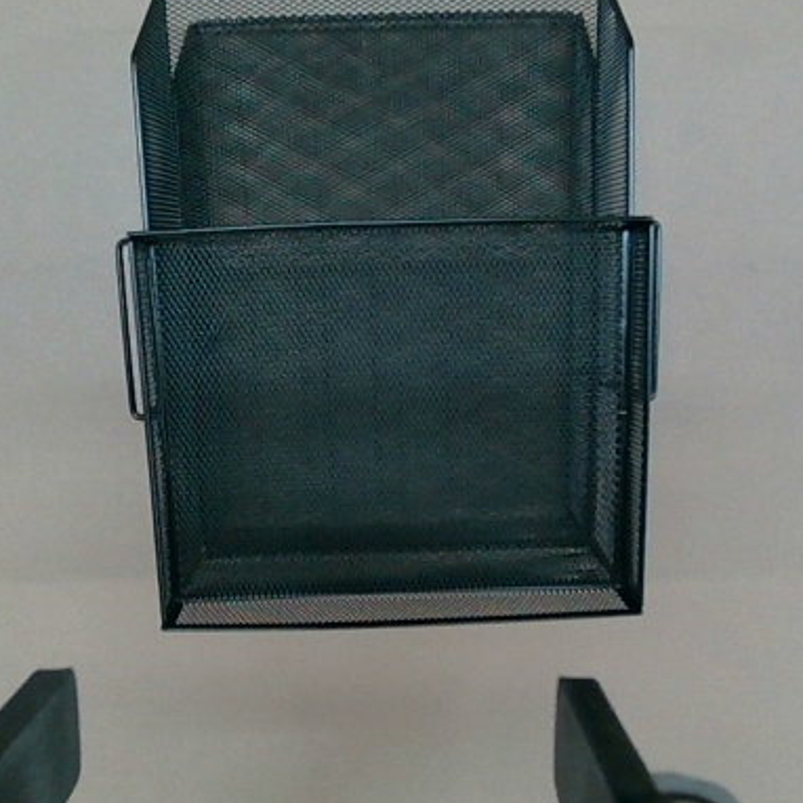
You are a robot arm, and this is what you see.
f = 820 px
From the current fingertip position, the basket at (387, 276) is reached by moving 2.1 centimetres to the right, 9.4 centimetres up and 38.0 centimetres forward.
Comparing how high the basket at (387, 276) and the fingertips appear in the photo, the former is higher.
